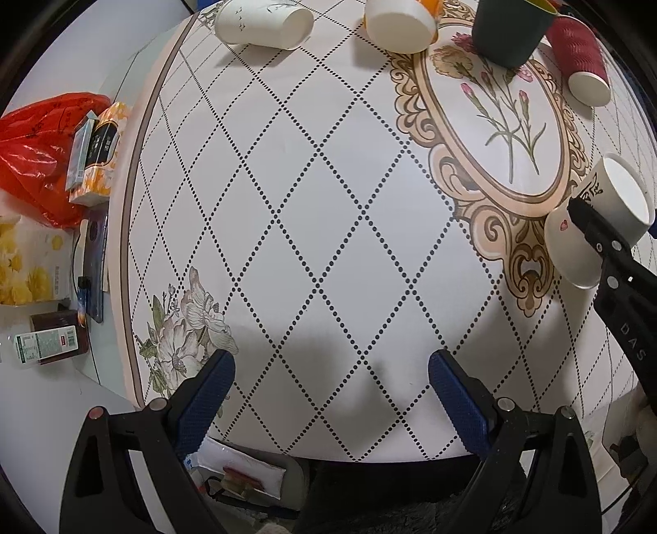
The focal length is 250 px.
Input: Is the distance from the camera to point column 200, row 287 smaller than the distance from the camera to point column 358, row 167? (yes/no)
Output: No
Input: Is point column 233, row 256 less than 4 inches away from where the picture was taken? (yes/no)
Output: No
Input: If I'm looking through this camera, how far away is point column 260, row 178?
Output: 7.6 inches
Input: Tell me how far into the scene point column 410, row 436 sits, measured from the camera.
Output: 6.9 inches
